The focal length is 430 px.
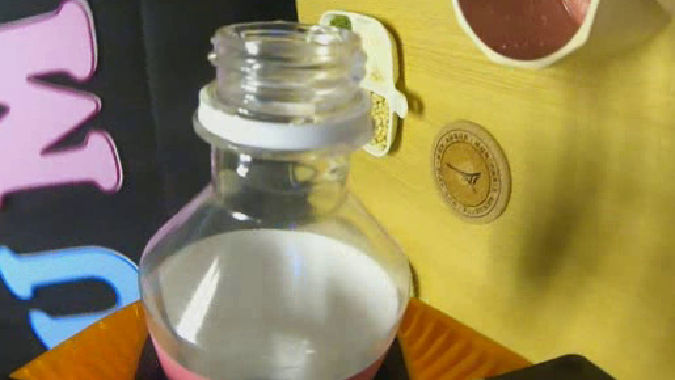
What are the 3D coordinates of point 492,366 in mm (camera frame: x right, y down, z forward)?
(40, 52, 96)

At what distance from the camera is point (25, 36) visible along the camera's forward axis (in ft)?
1.653

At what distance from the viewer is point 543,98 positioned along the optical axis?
25.2cm

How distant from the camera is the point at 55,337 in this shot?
68.7 cm

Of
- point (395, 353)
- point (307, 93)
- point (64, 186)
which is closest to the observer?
point (307, 93)

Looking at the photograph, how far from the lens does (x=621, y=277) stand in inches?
8.85

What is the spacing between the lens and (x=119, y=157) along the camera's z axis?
62.7 cm

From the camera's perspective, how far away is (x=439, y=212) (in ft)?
1.329

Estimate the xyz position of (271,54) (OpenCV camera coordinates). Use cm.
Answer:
(-1.1, -2.6, 6.8)

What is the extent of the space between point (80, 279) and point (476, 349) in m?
0.762

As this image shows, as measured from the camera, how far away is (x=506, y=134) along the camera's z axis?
0.294 m

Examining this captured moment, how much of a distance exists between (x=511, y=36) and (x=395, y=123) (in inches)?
10.00

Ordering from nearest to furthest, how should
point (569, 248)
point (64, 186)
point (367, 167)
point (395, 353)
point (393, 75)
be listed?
1. point (395, 353)
2. point (569, 248)
3. point (393, 75)
4. point (367, 167)
5. point (64, 186)

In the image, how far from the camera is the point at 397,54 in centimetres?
38.6

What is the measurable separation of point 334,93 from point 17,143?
707 mm

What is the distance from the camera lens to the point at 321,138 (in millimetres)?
74

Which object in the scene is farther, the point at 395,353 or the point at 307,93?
the point at 395,353

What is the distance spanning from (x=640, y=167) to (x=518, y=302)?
17.4 cm

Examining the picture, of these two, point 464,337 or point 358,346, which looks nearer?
point 358,346

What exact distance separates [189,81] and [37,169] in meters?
0.311

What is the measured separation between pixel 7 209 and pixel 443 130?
2.290 feet

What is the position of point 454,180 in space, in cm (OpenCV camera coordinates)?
(10.0, -0.7, 36.0)

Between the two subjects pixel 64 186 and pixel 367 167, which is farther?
pixel 64 186
